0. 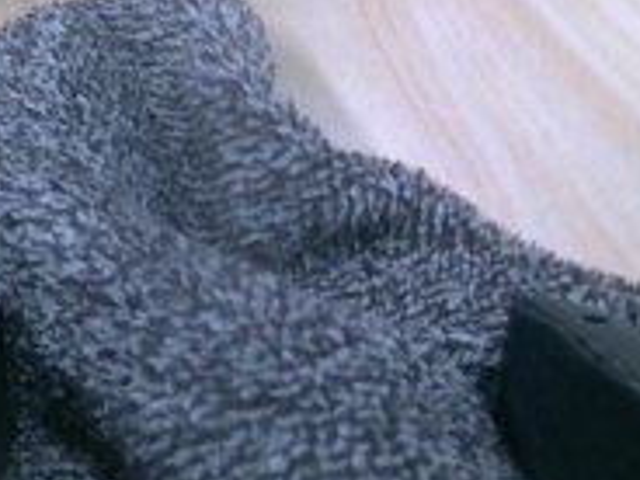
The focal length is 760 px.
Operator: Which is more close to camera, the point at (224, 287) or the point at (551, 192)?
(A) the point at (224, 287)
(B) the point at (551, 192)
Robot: A
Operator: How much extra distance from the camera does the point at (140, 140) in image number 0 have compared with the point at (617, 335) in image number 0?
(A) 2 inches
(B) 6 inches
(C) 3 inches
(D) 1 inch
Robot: D
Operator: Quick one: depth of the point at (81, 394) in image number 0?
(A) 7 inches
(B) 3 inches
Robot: B
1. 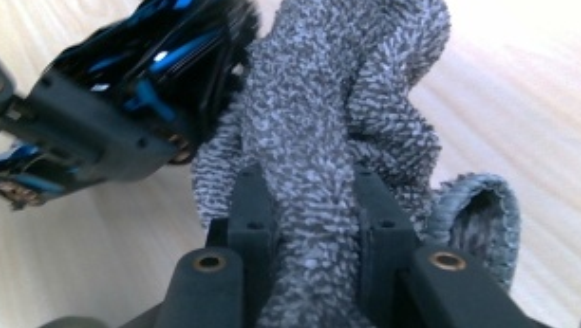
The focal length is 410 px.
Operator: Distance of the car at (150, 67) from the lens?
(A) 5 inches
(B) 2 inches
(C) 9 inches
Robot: A
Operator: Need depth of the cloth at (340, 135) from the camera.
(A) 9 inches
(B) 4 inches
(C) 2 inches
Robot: B
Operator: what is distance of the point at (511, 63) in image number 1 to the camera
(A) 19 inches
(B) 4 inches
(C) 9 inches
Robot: C
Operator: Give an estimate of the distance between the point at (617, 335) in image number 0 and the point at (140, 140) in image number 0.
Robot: 3 inches
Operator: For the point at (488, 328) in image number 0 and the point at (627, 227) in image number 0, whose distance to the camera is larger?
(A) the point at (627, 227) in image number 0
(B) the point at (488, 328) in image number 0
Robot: A
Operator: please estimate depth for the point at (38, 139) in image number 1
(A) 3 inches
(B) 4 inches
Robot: B
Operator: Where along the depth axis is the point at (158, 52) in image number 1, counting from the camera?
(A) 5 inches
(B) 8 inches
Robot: A
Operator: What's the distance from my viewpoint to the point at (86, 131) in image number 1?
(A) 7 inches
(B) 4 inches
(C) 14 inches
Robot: B
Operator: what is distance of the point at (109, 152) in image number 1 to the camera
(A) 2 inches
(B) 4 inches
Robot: B
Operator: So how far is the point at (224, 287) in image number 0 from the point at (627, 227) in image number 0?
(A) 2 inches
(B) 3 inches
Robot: B
